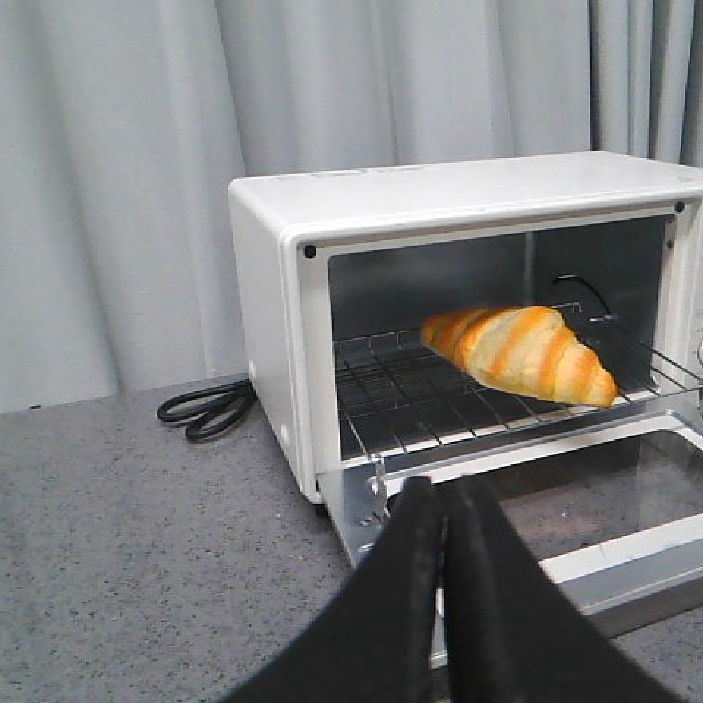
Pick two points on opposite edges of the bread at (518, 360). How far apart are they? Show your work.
True size ≈ 5.9 cm
Endpoints: (512, 391), (530, 306)
Size in pixels = √((530 − 512)² + (391 − 306)²) = 87 px
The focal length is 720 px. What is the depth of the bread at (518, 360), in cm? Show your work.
Distance from the camera = focal length × true size ÷ size in pixels = 720 × 5.9 ÷ 87 = 48.8 cm
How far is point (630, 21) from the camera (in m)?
0.770
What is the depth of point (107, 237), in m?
0.646
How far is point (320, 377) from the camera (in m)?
0.435
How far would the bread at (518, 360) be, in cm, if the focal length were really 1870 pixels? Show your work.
Distance from the camera = focal length × true size ÷ size in pixels = 1870 × 5.9 ÷ 87 = 126.8 cm
